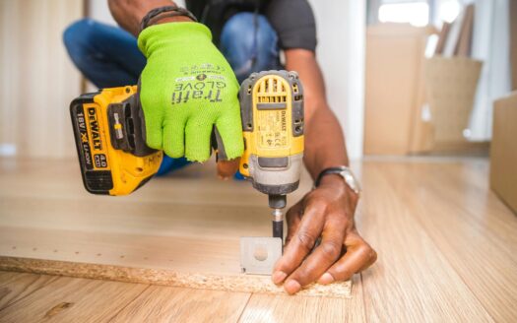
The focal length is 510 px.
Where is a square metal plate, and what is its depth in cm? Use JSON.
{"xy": [259, 254], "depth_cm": 55.1}
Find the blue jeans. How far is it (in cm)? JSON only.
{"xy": [128, 62], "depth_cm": 101.4}
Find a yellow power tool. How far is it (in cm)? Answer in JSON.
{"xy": [259, 160], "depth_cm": 52.3}
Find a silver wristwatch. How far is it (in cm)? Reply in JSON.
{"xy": [343, 174], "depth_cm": 66.8}
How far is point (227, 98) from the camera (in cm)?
51.0
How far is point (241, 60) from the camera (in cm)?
88.5
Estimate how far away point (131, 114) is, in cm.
55.3
